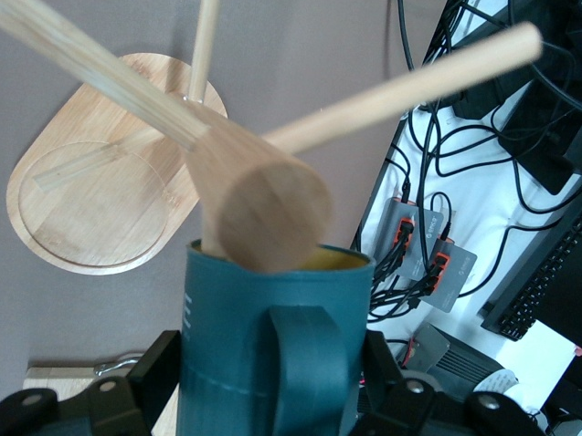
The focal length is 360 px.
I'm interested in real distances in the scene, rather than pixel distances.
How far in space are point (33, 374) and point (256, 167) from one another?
1.331 feet

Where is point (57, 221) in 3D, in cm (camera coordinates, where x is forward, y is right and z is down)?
(31.4, -20.8, 0.3)

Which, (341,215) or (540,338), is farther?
(540,338)

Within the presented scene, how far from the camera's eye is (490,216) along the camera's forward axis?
0.527 metres

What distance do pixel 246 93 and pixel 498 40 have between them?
0.246m

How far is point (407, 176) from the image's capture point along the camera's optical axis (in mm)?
437

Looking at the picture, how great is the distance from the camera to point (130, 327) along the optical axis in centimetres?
38.6

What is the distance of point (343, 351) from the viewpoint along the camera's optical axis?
3.92 inches

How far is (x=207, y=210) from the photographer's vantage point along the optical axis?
0.315 ft

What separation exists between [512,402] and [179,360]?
121 mm

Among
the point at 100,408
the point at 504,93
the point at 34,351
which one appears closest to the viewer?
the point at 100,408

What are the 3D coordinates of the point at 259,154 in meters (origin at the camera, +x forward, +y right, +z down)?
(0.096, -0.009, -0.017)

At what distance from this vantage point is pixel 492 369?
1.858ft

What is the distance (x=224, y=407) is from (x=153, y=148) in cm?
26.3

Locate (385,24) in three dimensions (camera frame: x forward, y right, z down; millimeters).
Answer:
(359, 96, -197)

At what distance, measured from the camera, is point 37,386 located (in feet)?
1.174

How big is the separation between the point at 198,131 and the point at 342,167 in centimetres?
29.4

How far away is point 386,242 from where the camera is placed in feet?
1.487

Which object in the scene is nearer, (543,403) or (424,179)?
(424,179)

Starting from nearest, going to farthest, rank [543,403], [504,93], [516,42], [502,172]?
[516,42] → [504,93] → [502,172] → [543,403]

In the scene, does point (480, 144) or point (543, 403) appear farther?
point (543, 403)

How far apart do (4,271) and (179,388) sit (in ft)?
0.951

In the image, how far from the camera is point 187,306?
120 mm
